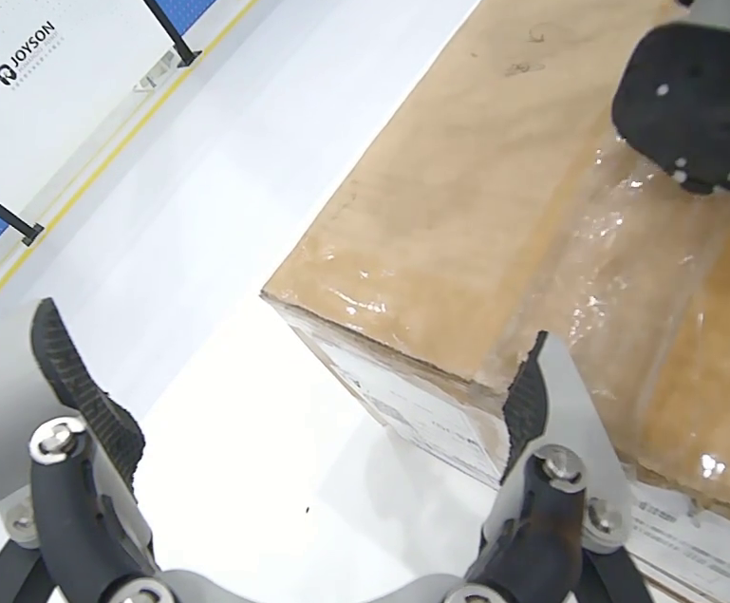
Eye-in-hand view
<question>is the surface at (174, 0) behind the surface at (201, 494) depth-wise</question>
<answer>yes</answer>
<question>is the surface at (116, 47) behind the surface at (260, 429) depth-wise</question>
<answer>yes</answer>
<question>is the surface at (218, 430) behind the surface at (125, 299) depth-wise</question>
<answer>no</answer>
<question>Calculate the distance from the surface at (260, 429) to the surface at (68, 108). (in meters)</question>
<answer>About 2.39m apart.</answer>
<question>Range to the surface at (68, 108), in meters?</question>
<answer>2.34m from the camera.</answer>
